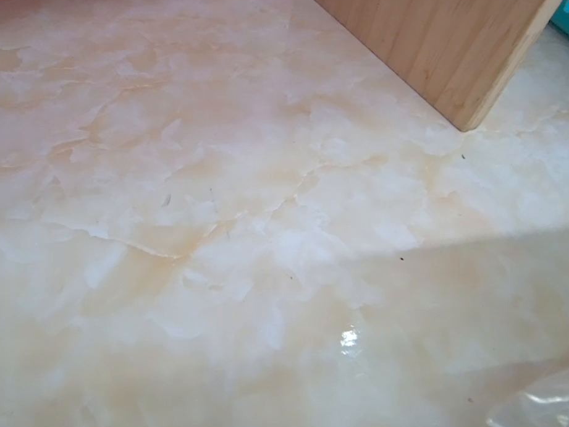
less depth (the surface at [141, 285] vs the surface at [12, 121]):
The surface at [141, 285].
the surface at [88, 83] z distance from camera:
25.8 cm.
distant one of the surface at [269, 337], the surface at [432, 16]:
The surface at [432, 16].
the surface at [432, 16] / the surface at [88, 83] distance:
21.9 cm.
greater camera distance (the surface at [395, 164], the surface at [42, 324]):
The surface at [395, 164].
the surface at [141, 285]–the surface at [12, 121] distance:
13.8 cm.
